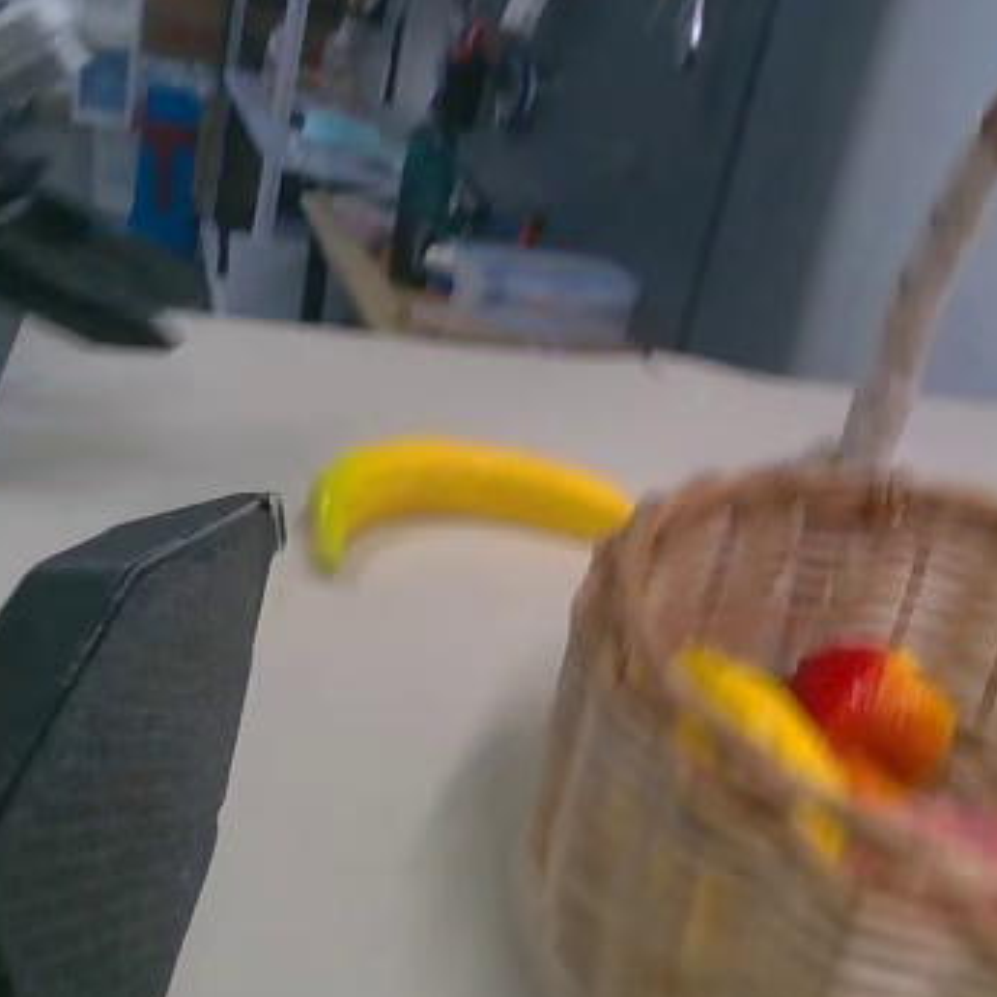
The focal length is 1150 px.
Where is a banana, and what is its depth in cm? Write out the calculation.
Position in the image: (389, 479)
Endpoints: (315, 512), (596, 475)
Apparent size = sqrt((596 - 315)**2 + (512 - 475)**2) = 283 px
Actual size ~ 11.8 cm
Depth = focal length * actual size / apparent size = 1150 * 11.8 / 283 = 48.0 cm
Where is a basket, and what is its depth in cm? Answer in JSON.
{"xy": [943, 995], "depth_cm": 17.8}
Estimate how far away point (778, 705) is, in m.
0.257
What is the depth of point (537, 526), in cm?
49.1
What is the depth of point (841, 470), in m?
0.333
